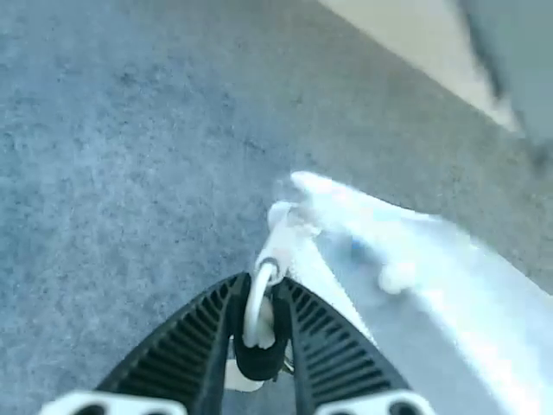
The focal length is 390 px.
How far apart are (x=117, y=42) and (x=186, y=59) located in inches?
2.64

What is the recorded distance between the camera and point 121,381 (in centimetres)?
7.7

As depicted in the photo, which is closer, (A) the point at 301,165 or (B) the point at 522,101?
(A) the point at 301,165

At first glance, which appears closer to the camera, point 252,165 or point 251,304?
point 251,304

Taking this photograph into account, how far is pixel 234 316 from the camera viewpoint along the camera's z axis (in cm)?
11.4

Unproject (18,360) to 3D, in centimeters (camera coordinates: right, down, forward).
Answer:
(-12.0, 6.9, 17.4)

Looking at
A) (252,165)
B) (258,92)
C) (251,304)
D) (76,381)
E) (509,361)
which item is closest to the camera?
(251,304)

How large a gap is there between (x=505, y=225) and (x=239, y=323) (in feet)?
0.935

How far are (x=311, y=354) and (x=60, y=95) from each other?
31.2 cm

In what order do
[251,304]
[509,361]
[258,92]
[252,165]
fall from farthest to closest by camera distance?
[258,92] → [252,165] → [509,361] → [251,304]

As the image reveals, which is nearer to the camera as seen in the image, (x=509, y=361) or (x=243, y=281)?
(x=243, y=281)

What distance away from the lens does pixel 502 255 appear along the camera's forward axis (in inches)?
11.68

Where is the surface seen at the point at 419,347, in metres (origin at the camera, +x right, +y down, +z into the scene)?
(0.071, 0.075, 0.209)

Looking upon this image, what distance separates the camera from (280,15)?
515 mm

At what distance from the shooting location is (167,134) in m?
0.306

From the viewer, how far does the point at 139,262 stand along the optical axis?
0.223m

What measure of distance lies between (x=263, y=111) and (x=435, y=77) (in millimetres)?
252

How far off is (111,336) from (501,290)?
242 millimetres

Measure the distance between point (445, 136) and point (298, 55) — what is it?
187mm

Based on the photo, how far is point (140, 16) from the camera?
427 mm

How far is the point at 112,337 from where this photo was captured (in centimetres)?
19.1

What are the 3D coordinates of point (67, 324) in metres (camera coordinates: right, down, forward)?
(-0.106, 0.057, 0.190)

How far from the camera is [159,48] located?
0.394 metres
